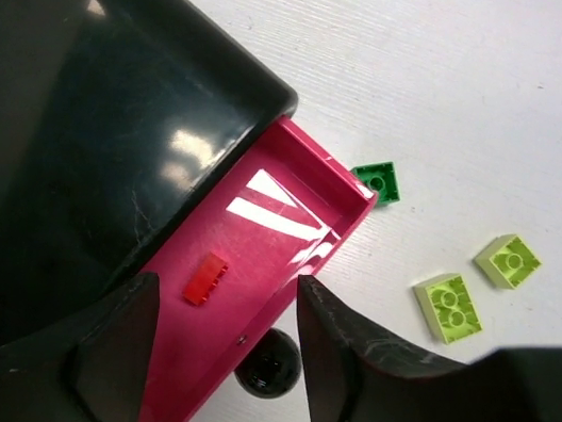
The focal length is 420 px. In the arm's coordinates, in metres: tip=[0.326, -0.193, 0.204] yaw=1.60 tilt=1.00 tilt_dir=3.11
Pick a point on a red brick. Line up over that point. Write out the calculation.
Red brick: at (205, 278)
Going straight down, the gripper lands at: (220, 283)
Error right in the image ~ -0.007 m
Error up in the image ~ 0.002 m
Image right, in the arm's axes = (cos(yaw), sin(yaw)) = (cos(1.60), sin(1.60)) = (-0.029, 1.000)
Image up, in the arm's axes = (-sin(yaw), cos(yaw)) = (-1.000, -0.029)
Move = error right * image right + error up * image up = -0.007 * (-0.029, 1.000) + 0.002 * (-1.000, -0.029) = (-0.002, -0.007) m
New position = tip + move = (0.326, -0.193) + (-0.002, -0.007) = (0.324, -0.200) m
Length of the move = sqrt((-0.002)**2 + (-0.007)**2) = 0.007 m
Already lined up (within 0.02 m)? 0.007 < 0.02, so yes
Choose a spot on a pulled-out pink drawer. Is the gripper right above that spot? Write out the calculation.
Pulled-out pink drawer: at (276, 206)
Going straight down, the gripper lands at: (220, 283)
Error right in the image ~ 0.026 m
Error up in the image ~ 0.037 m
Image right, in the arm's axes = (cos(yaw), sin(yaw)) = (cos(1.60), sin(1.60)) = (-0.029, 1.000)
Image up, in the arm's axes = (-sin(yaw), cos(yaw)) = (-1.000, -0.029)
Move = error right * image right + error up * image up = 0.026 * (-0.029, 1.000) + 0.037 * (-1.000, -0.029) = (-0.038, 0.025) m
New position = tip + move = (0.326, -0.193) + (-0.038, 0.025) = (0.288, -0.168) m
Length of the move = sqrt((-0.038)**2 + 0.025**2) = 0.045 m
Lined up (within 0.02 m)? 0.045 >= 0.02, so no
